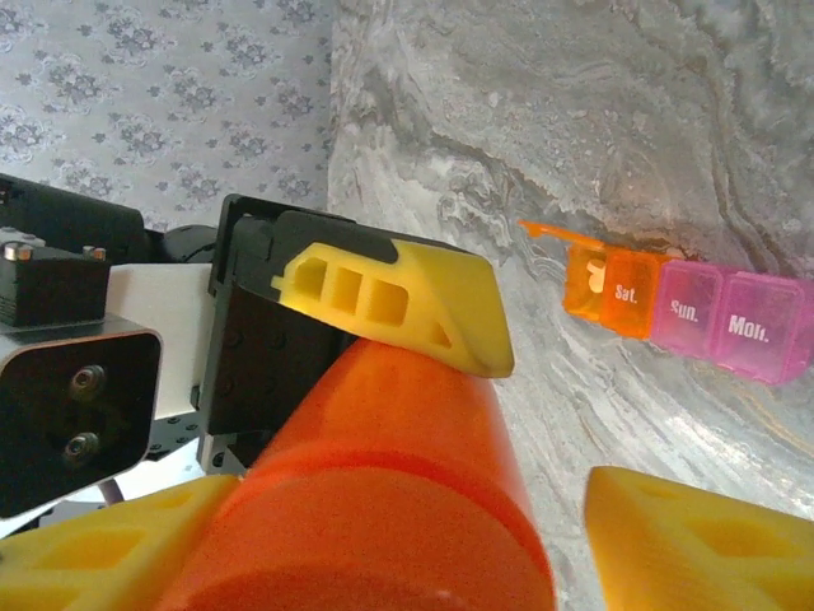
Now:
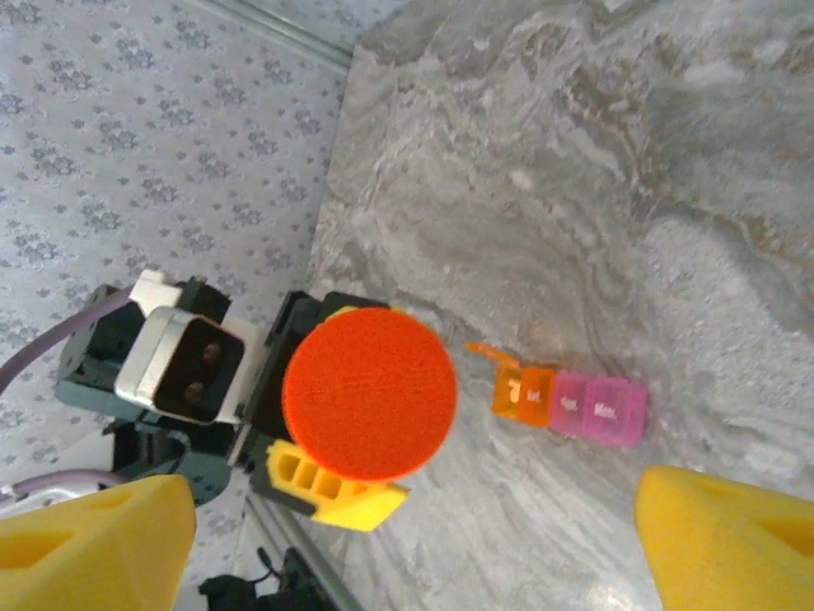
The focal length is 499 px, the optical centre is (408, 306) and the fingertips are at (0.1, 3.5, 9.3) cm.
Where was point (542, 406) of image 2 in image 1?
[639, 309]
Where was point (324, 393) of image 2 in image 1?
out of view
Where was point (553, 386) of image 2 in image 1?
[658, 282]
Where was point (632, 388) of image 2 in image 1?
[802, 294]
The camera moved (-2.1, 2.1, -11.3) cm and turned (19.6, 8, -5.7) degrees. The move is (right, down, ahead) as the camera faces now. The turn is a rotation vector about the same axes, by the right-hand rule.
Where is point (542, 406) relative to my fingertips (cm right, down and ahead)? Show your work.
Match in image 1: (639, 309)
Lens distortion: small
Corrected for the turn = (639, 309) rotated by (-19.6, -8, 5.7) degrees = (561, 503)
Parallax in y = 503 − 406 = 97 px
Pixels from centre = 503 − 306 = 197 px
Depth = (focal length × move down − pixels from centre × move ahead) / parallax = (499 × 2.1 − 197 × (-11.3)) / 97 = (1047.9 − (-2226.1)) / 97 = 3274 / 97 = 33.8 cm
Right of the camera = (x − centre x) × depth / focal length = (542 − 408) × 33.8 / 499 = 9.1 cm
Down from the camera = (y − centre y) × depth / focal length = (406 − 306) × 33.8 / 499 = 6.8 cm
Offset = (right, down, depth) − fingertips = (9.1, 6.8, 33.8) − (0.1, 3.5, 9.3) = (9.0, 3.3, 24.5) cm
Between the fingers? no
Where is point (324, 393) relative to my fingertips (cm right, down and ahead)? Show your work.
Match in image 1: out of view, so can't triangulate
Estimated depth ≈ 14.0 cm
Right of the camera = (x − centre x) × depth / focal length = (324 − 408) × 14.0 / 499 = -2.4 cm
Down from the camera = (y − centre y) × depth / focal length = (393 − 306) × 14.0 / 499 = 2.4 cm
Offset = (right, down, depth) − fingertips = (-2.4, 2.4, 14.0) − (0.1, 3.5, 9.3) = (-2.5, -1.1, 4.7) cm
Between the fingers? no
